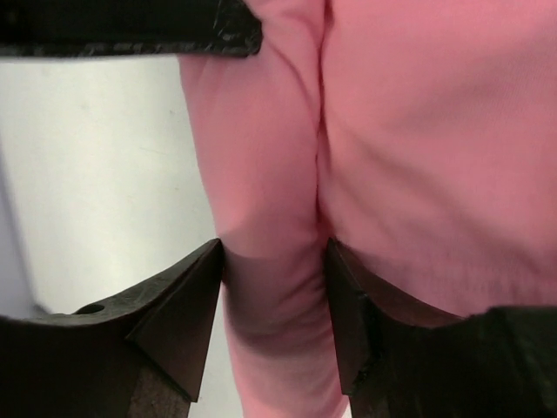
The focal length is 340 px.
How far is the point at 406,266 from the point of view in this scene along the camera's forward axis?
124 mm

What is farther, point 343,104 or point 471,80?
point 343,104

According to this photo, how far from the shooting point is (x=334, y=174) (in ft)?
0.43

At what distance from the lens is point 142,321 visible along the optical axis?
0.07 m

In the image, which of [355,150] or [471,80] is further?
[355,150]

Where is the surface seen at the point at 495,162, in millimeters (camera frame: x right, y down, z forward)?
(61, -13, 99)

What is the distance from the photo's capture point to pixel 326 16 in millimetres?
120

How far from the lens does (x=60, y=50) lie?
9.2cm

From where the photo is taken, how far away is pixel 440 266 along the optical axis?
11.7 centimetres

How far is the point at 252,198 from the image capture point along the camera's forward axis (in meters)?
0.13

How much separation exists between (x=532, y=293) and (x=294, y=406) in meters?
0.11

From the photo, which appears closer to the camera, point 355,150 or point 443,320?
point 443,320

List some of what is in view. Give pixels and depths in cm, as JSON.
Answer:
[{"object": "t-shirt", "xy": [418, 131], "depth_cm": 10.8}]

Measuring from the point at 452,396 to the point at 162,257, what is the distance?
0.24 meters

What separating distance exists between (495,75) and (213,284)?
115mm

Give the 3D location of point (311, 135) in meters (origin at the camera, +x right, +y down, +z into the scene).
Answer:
(0.010, -0.027, 0.129)

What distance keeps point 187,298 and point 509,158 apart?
0.10m

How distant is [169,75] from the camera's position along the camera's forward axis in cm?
20.3
